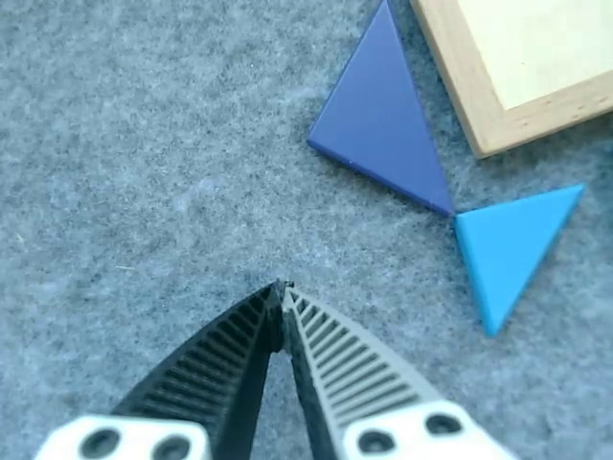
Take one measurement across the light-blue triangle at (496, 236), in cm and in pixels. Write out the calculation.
Real size ≈ 2.3 cm
Edges: (460, 214), (539, 262)
Size in the image = sqrt((539 - 460)^2 + (262 - 214)^2) = 92 px
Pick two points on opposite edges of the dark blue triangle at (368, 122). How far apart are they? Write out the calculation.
Real size ≈ 3.2 cm
Edges: (309, 142), (420, 106)
Size in the image = sqrt((420 - 309)^2 + (142 - 106)^2) = 117 px
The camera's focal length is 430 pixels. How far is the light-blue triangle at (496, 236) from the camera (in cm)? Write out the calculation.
Depth = focal length * real size / size in the image = 430 * 2.3 / 92 = 10.7 cm
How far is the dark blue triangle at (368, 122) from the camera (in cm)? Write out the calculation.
Depth = focal length * real size / size in the image = 430 * 3.2 / 117 = 11.8 cm
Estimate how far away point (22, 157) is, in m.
0.151
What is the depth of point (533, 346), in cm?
11.9
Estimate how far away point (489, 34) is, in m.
0.123
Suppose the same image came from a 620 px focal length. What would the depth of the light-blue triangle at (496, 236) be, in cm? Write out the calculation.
Depth = focal length * real size / size in the image = 620 * 2.3 / 92 = 15.5 cm
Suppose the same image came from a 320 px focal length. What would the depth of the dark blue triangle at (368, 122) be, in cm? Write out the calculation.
Depth = focal length * real size / size in the image = 320 * 3.2 / 117 = 8.8 cm
